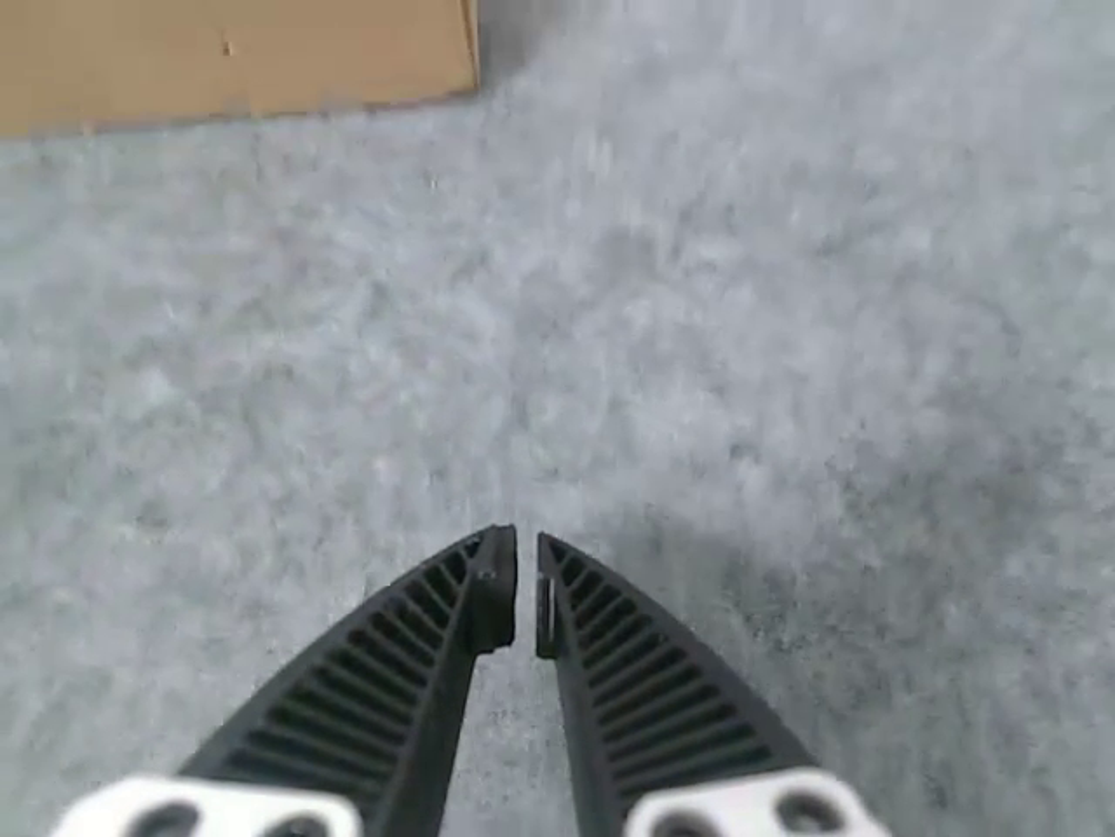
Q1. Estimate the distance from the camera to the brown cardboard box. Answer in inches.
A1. 8.6

